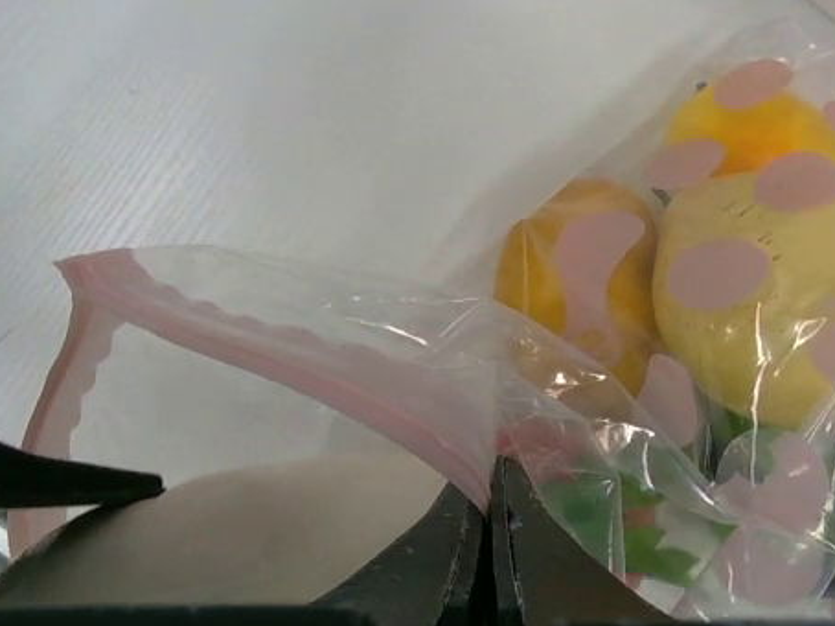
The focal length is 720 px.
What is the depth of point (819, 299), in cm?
20.8
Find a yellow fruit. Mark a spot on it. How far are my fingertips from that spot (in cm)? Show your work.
Where the fingertips would meet: pixel (489, 470), depth ≈ 14.9 cm
Yellow fruit: pixel (812, 275), depth ≈ 21.0 cm
Ahead = object depth - fingertip depth = 21.0 - 14.9 = 6.1 cm
Right of the fingertips ≈ 9.3 cm
Down from the fingertips ≈ -4.9 cm
Total distance = √(ahead² + right² + down²) = √(6.1² + 9.3² + (-4.9)²) = 12.2 cm
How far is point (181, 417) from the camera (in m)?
0.295
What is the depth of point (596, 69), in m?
0.303
